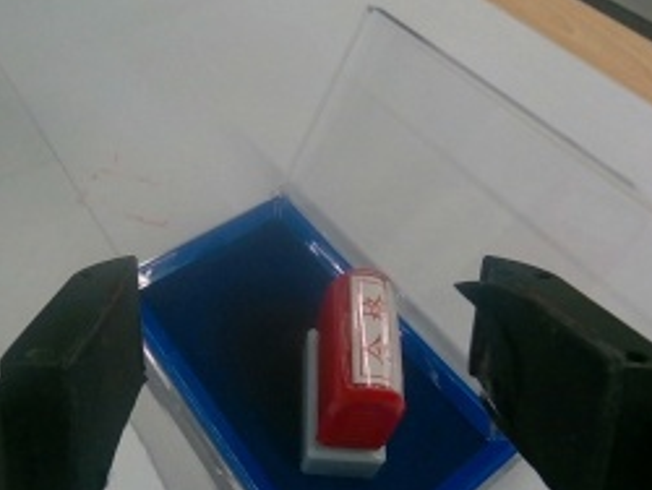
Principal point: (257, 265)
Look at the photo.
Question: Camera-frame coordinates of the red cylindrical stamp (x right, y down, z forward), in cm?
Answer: 2.7, 1.6, 14.9

